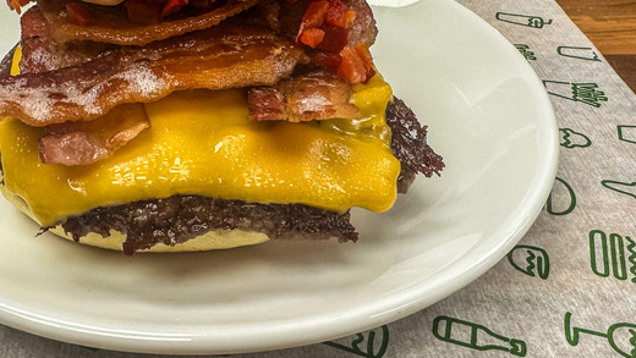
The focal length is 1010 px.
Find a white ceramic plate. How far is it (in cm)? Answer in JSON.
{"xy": [182, 295], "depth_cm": 24.6}
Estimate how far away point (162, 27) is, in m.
0.251
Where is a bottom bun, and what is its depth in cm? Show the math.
Pixel: (119, 237)
Opposite edges: (1, 193), (263, 242)
Size in the image = √((263 − 1)² + (242 − 193)²) = 267 px
Actual size ≈ 6.6 cm
Depth = focal length × actual size ÷ size in the image = 1010 × 6.6 ÷ 267 = 25.0 cm
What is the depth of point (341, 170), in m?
0.250
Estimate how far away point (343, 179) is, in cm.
24.9
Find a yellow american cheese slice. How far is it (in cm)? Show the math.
Pixel: (215, 158)
Opposite edges: (6, 172), (388, 150)
Size in the image = √((388 − 6)² + (172 − 150)²) = 383 px
Actual size ≈ 9.3 cm
Depth = focal length × actual size ÷ size in the image = 1010 × 9.3 ÷ 383 = 24.5 cm
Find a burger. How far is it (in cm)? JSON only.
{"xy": [193, 56], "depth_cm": 25.3}
